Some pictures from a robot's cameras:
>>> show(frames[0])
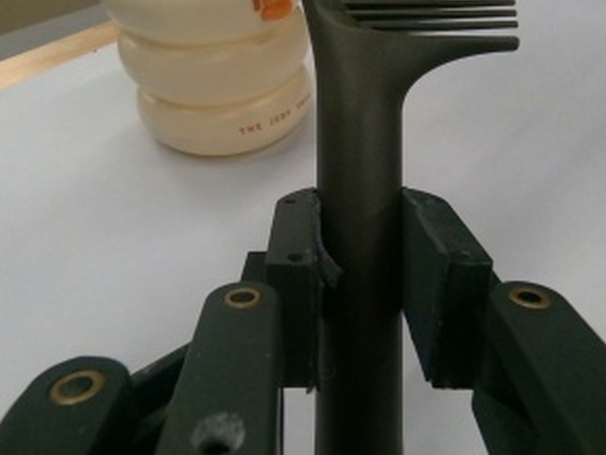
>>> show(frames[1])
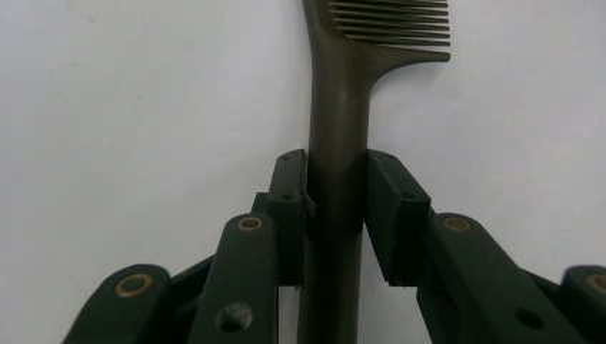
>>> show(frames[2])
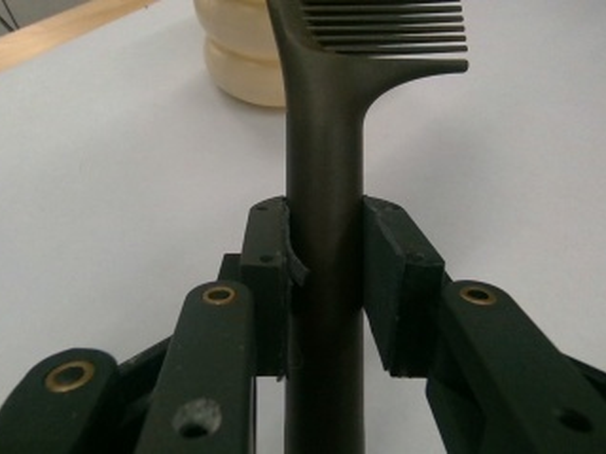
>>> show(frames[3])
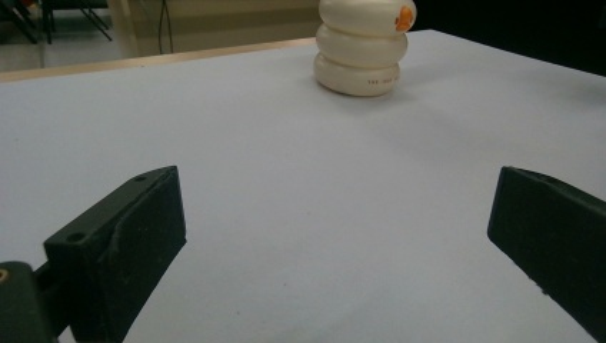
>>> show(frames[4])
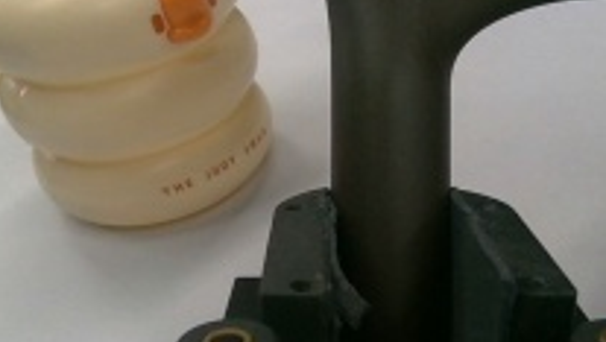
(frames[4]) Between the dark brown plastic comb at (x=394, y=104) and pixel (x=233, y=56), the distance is 163 millimetres.
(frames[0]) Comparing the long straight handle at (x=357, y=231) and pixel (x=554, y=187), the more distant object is pixel (x=554, y=187).
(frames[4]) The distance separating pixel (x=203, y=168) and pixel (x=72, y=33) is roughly 66 millimetres.
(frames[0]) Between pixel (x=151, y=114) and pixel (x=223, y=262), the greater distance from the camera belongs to pixel (x=151, y=114).
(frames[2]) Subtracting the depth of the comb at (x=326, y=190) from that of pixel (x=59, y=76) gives 199 millimetres.
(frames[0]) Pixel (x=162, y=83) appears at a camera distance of 226 millimetres.
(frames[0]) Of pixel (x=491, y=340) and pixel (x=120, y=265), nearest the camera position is pixel (x=491, y=340).
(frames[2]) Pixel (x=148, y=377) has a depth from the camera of 66 millimetres.
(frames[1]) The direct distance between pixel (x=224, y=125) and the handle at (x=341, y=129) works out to 46 millimetres.
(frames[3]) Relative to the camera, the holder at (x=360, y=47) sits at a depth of 316 millimetres.
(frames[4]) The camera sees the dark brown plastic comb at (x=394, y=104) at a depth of 88 millimetres.
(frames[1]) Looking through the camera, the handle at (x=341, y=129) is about 88 millimetres away.
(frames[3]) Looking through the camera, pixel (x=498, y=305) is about 157 millimetres away.
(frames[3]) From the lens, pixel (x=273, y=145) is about 259 millimetres away.
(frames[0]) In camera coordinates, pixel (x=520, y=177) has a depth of 235 millimetres.
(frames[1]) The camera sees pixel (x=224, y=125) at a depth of 112 millimetres.
